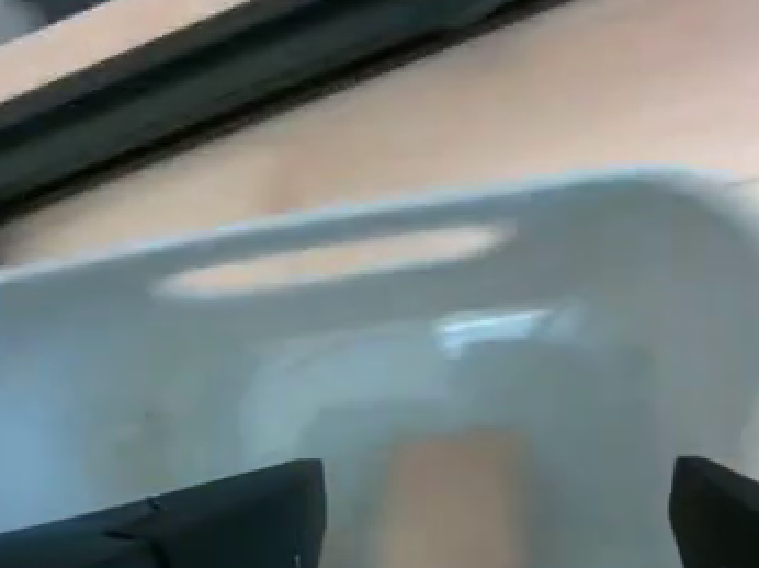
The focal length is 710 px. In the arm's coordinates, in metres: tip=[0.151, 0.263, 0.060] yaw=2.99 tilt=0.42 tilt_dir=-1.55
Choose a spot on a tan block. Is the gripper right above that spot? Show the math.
Tan block: at (459, 547)
Spot straight below the gripper: (495, 463)
Gap right in the picture ≈ -0.009 m
Gap up in the picture ≈ -0.021 m
Picture right, in the arm's axes = (cos(yaw), sin(yaw)) = (cos(2.99), sin(2.99)) = (-0.989, 0.151)
Picture up, in the arm's axes = (-sin(yaw), cos(yaw)) = (-0.151, -0.989)
Move = gap right · picture right + gap up · picture up = -0.009 · (-0.989, 0.151) + (-0.021) · (-0.151, -0.989) = (0.012, 0.019) m
Goal = tip + move = (0.151, 0.263) + (0.012, 0.019) = (0.163, 0.282) m
Distance to move = √(0.012² + 0.019²) = 0.022 m
Lined up (within 0.02 m)? 0.022 ≥ 0.02, so no
